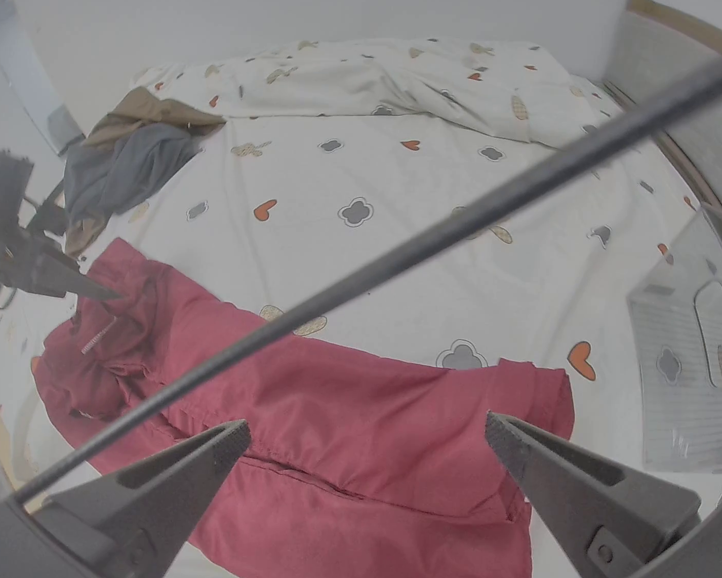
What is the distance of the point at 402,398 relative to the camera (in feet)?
0.696

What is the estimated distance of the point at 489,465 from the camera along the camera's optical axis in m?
0.130

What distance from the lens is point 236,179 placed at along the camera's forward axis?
0.431m

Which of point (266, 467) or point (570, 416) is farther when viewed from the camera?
point (266, 467)

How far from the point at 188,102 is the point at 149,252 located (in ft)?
2.285

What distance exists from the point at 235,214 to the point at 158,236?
15.3 cm

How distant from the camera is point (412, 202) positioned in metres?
0.345

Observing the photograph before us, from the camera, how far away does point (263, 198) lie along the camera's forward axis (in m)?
0.390

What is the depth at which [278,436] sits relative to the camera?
20.8 cm

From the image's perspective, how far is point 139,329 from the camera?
265 millimetres

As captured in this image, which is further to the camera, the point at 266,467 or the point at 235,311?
the point at 235,311

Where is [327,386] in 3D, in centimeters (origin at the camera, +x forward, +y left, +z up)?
(22.3, 2.9, -8.5)

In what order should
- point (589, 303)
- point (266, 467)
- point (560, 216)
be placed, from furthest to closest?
point (560, 216)
point (589, 303)
point (266, 467)

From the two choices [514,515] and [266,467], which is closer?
[514,515]

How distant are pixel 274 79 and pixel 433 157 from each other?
0.486m

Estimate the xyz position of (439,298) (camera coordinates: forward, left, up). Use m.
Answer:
(0.268, -0.081, -0.010)

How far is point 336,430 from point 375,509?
7.1 cm

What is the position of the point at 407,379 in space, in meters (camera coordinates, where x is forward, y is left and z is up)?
(0.219, -0.040, -0.078)

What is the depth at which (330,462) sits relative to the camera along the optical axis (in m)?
0.191

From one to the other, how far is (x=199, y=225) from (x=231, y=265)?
0.409 feet

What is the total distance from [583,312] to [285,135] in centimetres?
59.0

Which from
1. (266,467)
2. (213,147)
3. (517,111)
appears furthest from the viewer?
(213,147)

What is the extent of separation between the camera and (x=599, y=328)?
22.5 cm
